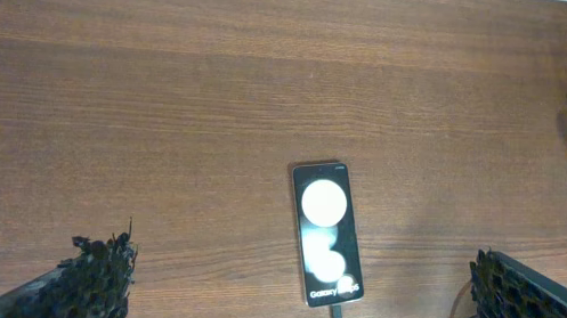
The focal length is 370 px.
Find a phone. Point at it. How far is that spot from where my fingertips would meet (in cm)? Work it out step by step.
Where the fingertips would meet: pixel (306, 268), depth ≈ 9.5 cm
Phone: pixel (323, 198), depth ≈ 45.9 cm
Forward = object depth − fingertip depth = 45.9 − 9.5 = 36.4 cm
Right of the fingertips ≈ 1.8 cm
Down from the fingertips ≈ 4.2 cm
Straight-line distance = √(forward² + right² + down²) = √(36.4² + 1.8² + 4.2²) = 36.7 cm
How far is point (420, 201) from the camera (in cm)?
49.3
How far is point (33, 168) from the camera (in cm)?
40.1
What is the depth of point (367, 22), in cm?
54.1
